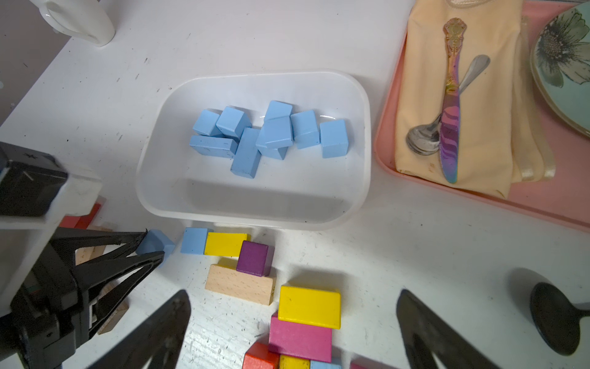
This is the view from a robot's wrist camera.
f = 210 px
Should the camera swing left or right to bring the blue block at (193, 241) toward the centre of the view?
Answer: Left.
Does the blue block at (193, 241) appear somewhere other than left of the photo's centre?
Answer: No.
